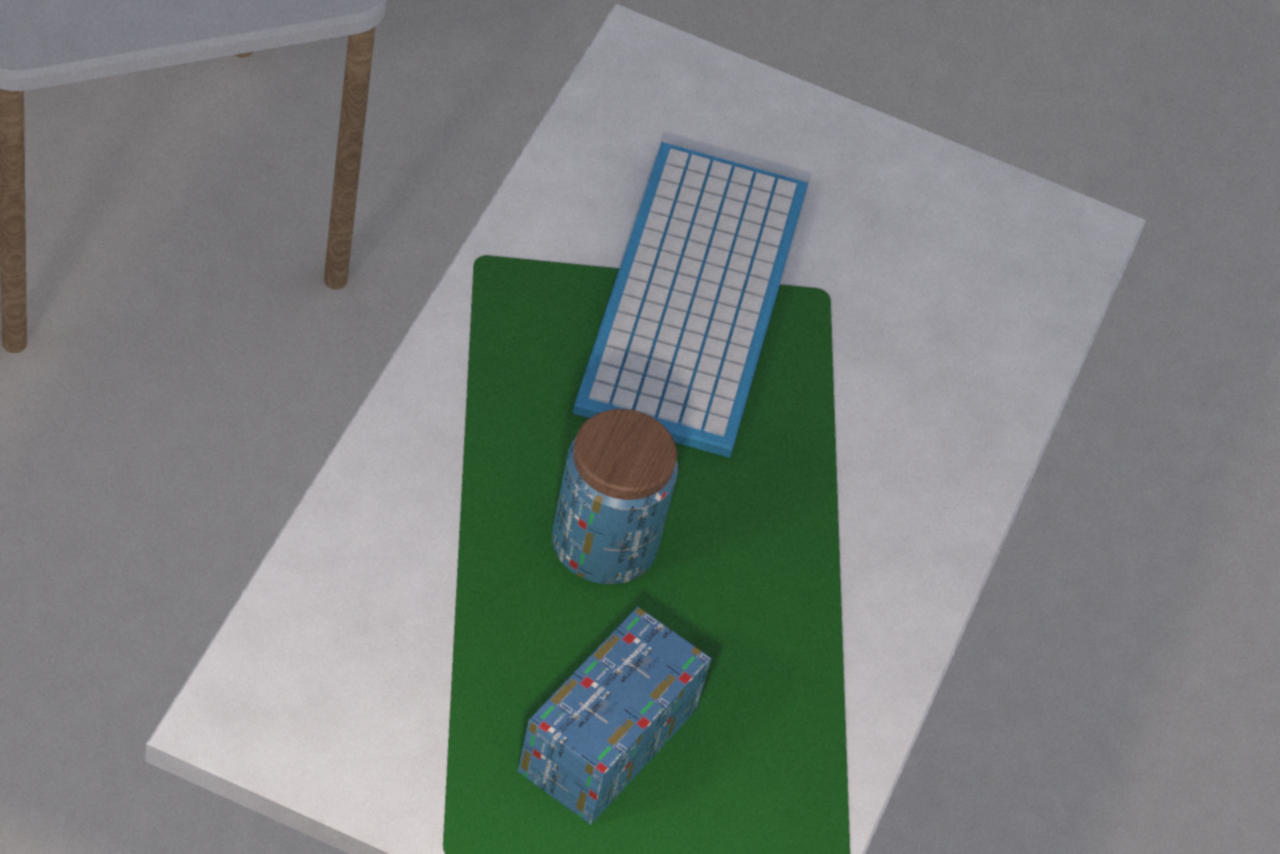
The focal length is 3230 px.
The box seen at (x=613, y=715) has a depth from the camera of two hundred thirty-two centimetres.
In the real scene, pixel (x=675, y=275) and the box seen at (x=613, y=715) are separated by forty-eight centimetres, point to point.
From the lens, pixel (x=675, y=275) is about two hundred sixty-six centimetres away.
